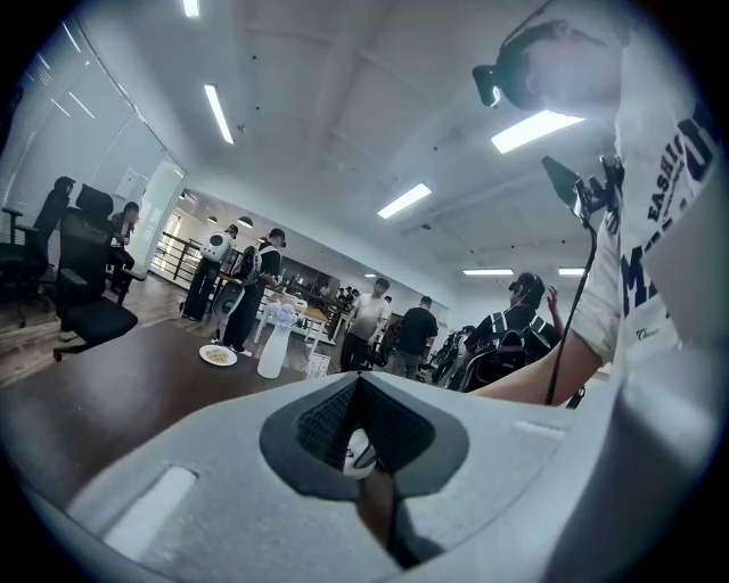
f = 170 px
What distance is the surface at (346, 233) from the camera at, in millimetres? approx. 3887 millimetres
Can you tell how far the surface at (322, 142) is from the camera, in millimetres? approx. 2586 millimetres
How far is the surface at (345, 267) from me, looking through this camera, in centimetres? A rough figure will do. approx. 561 centimetres
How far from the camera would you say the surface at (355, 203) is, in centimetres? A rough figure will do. approx. 386 centimetres
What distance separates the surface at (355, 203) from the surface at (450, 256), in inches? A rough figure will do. approx. 114 inches
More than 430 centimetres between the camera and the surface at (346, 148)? no
